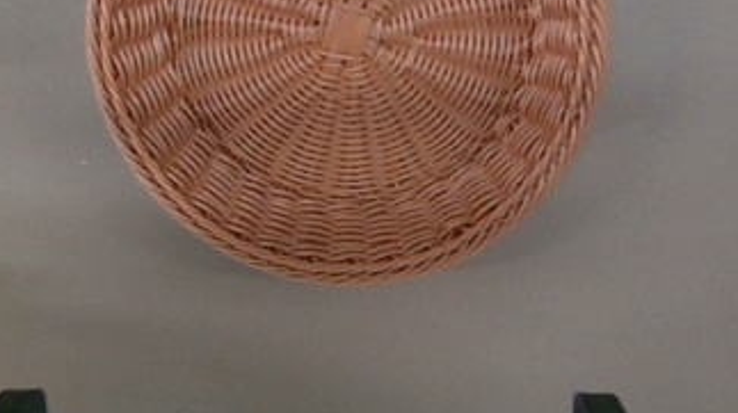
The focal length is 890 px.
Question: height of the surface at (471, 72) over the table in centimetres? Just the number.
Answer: 1.6

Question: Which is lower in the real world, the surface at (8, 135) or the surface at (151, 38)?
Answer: surface at (8, 135)

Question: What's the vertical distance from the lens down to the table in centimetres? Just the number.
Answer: 55.2

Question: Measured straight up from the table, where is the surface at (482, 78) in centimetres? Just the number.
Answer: 1.6

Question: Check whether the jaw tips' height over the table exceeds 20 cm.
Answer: Yes

